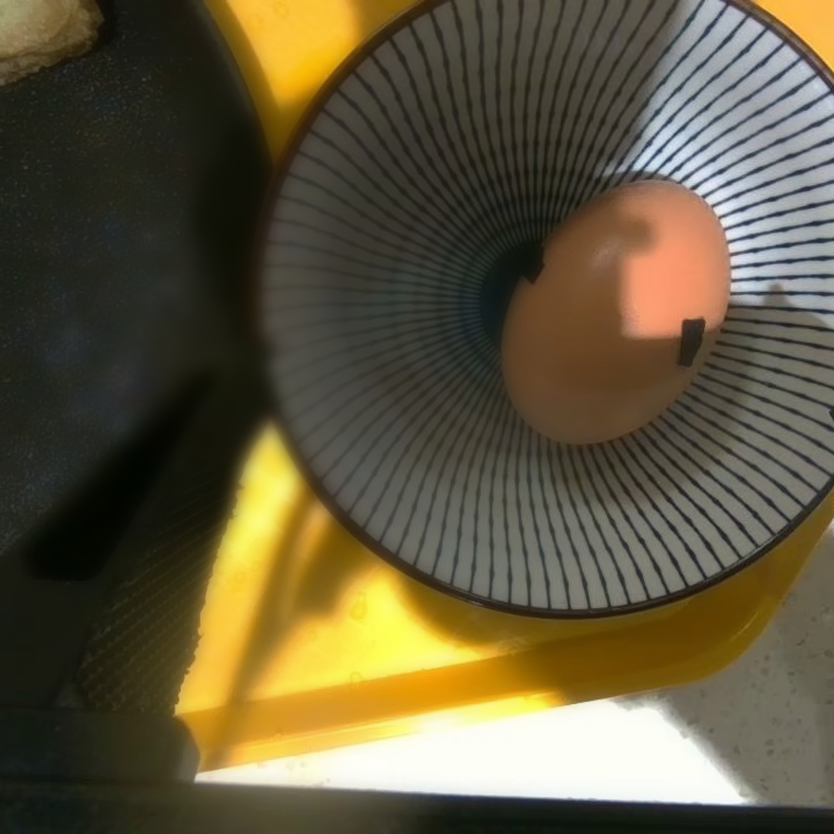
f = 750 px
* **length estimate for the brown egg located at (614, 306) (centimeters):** 5.8
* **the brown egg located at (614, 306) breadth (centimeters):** 3.7
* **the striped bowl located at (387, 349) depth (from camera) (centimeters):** 15.9
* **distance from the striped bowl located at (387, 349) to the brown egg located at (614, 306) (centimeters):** 4.9
